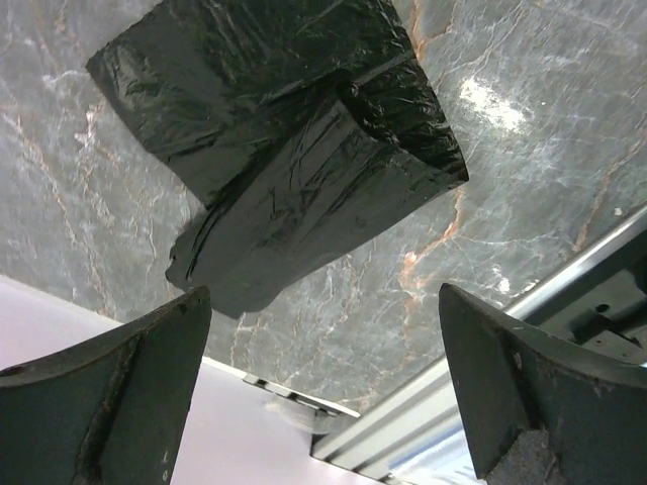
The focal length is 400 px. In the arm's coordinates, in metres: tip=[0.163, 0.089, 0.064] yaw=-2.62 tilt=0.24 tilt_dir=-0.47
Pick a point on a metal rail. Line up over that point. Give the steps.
Metal rail: pixel (566, 293)
Going straight down, the gripper lands at: (334, 242)
Gap right in the picture: about 0.118 m
Gap up in the picture: about -0.039 m
Picture right, in the arm's axes = (cos(yaw), sin(yaw)) = (cos(-2.62), sin(-2.62)) = (-0.867, -0.498)
Picture up, in the arm's axes = (-sin(yaw), cos(yaw)) = (0.498, -0.867)
Move = gap right * picture right + gap up * picture up = 0.118 * (-0.867, -0.498) + (-0.039) * (0.498, -0.867) = (-0.122, -0.025) m
Target = tip + move = (0.163, 0.089) + (-0.122, -0.025) = (0.041, 0.064) m
Distance to move = sqrt((-0.122)^2 + (-0.025)^2) = 0.125 m
Lined up to begin with (within 0.02 m)? 0.125 >= 0.02, so no
